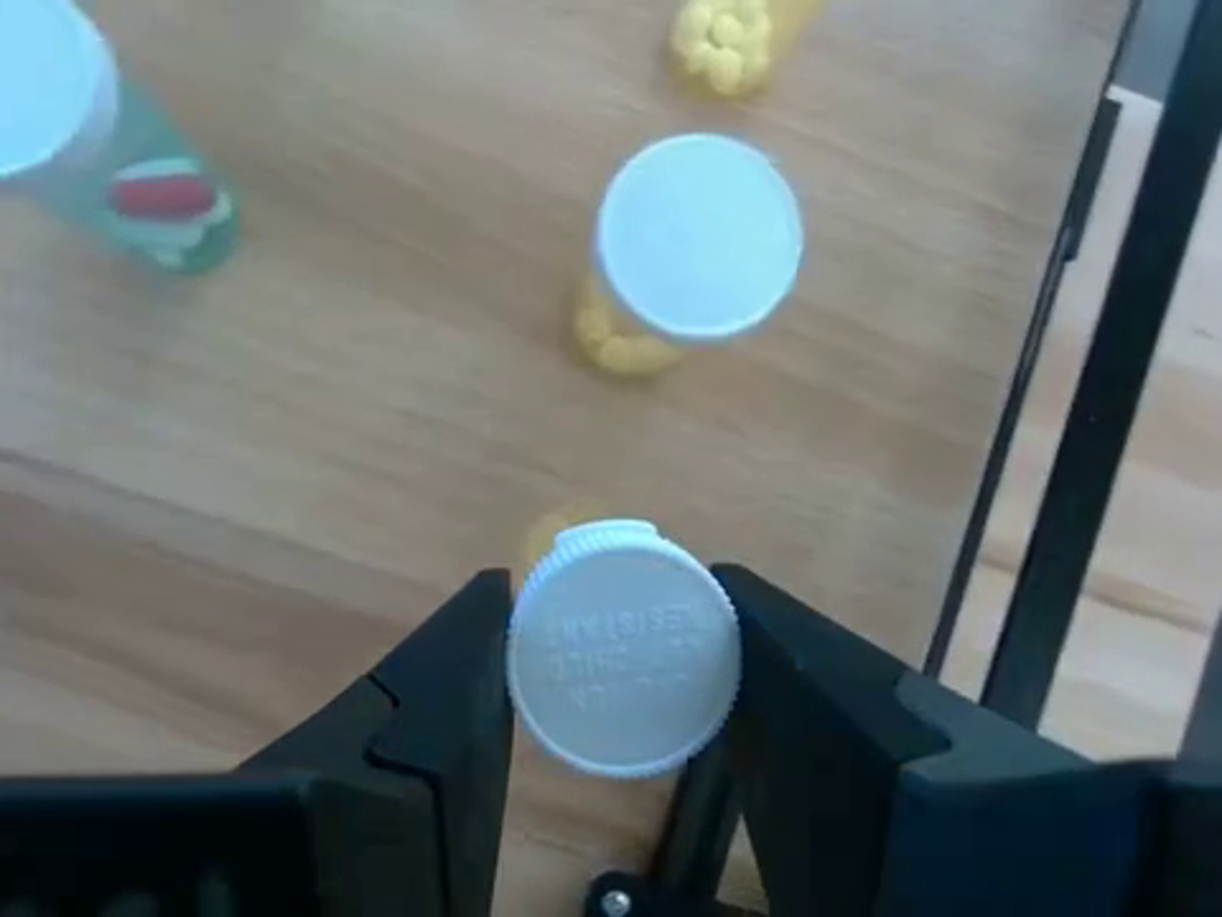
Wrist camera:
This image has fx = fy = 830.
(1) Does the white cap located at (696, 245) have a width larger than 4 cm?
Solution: No
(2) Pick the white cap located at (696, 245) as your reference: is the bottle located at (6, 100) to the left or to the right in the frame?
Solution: Left
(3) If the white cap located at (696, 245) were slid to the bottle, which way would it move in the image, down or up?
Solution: Up
